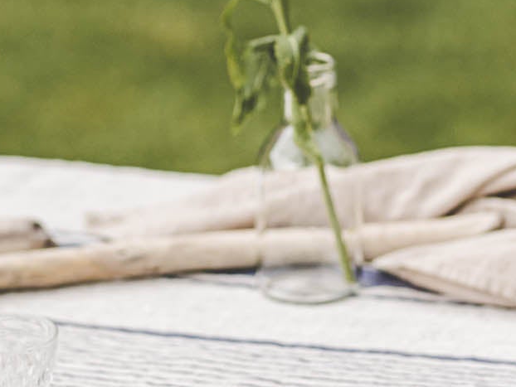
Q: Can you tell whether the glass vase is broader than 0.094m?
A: no
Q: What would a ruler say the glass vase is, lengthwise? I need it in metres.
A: about 0.17m
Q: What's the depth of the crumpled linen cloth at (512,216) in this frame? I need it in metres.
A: about 2.12m
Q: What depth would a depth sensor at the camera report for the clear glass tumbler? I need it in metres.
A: about 1.85m
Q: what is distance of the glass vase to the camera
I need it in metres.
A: about 2.13m
